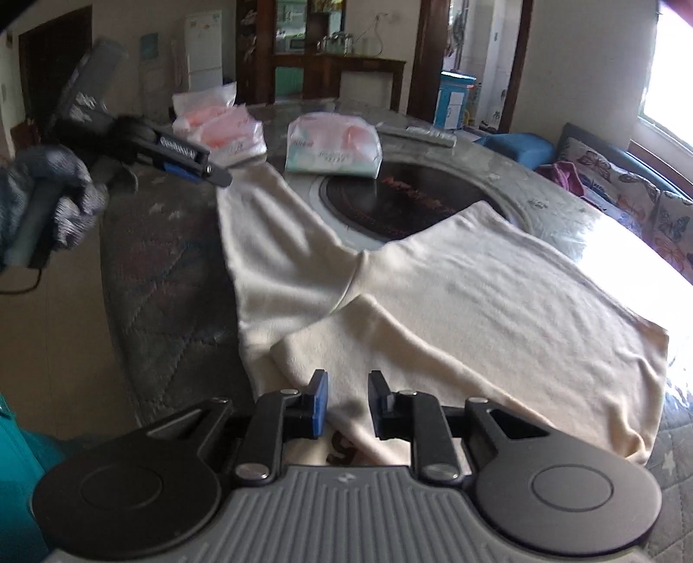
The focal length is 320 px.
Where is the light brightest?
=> At the window, upper right
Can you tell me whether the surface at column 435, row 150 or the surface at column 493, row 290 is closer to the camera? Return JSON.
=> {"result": "surface at column 493, row 290"}
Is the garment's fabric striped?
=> No, it's plain cream
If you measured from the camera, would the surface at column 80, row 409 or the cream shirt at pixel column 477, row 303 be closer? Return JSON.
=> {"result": "cream shirt at pixel column 477, row 303"}
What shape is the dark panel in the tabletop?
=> Round
